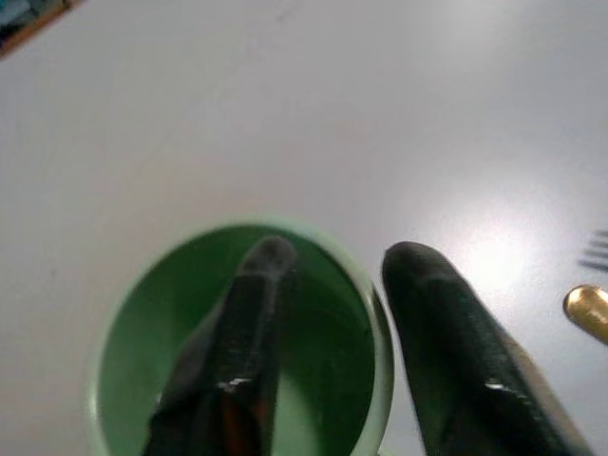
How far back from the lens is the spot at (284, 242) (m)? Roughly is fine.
about 0.10 meters
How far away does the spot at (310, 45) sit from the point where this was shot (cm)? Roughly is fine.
about 27 centimeters
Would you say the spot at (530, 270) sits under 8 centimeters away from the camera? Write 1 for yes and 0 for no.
0
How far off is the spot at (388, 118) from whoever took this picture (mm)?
about 230 millimeters
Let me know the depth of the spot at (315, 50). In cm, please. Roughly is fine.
about 27 centimeters
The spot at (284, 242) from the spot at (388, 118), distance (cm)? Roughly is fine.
about 16 centimeters
